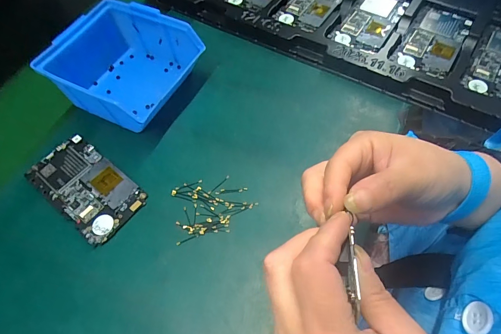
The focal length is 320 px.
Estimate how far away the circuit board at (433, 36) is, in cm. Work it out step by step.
Endpoints: (446, 9), (415, 72)
True size ≈ 8.7 cm
Size in the image = √((446 - 415)² + (72 - 9)²) = 70 px
Depth = focal length · true size / size in the image = 320 · 8.7 / 70 = 39.8 cm
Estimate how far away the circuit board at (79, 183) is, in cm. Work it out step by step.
Endpoints: (51, 150), (124, 225)
True size ≈ 10.6 cm
Size in the image = √((124 - 51)² + (225 - 150)²) = 105 px
Depth = focal length · true size / size in the image = 320 · 10.6 / 105 = 32.3 cm
